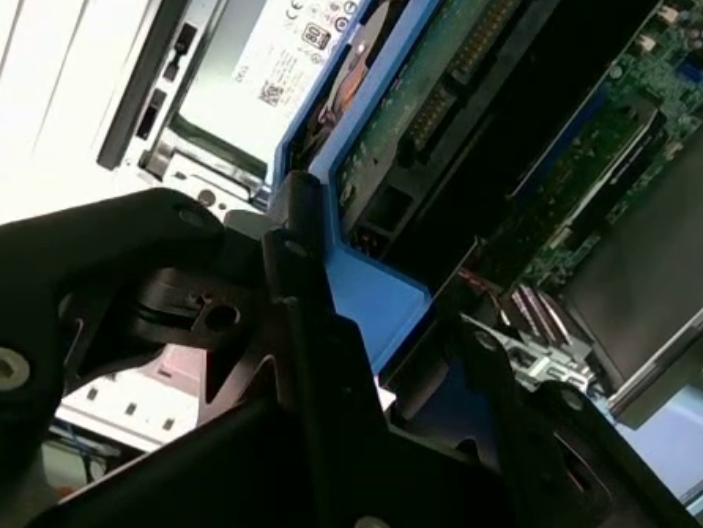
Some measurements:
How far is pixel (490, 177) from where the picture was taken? 13.4cm
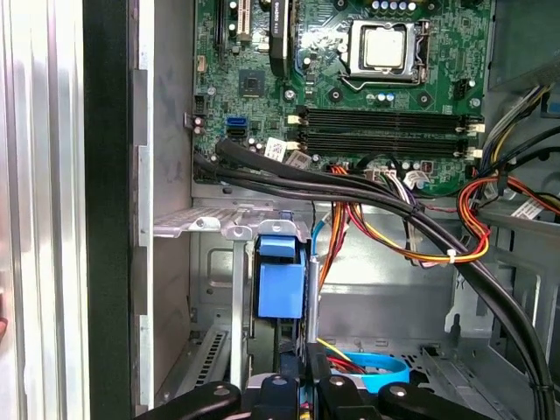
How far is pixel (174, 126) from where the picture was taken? 25.7cm
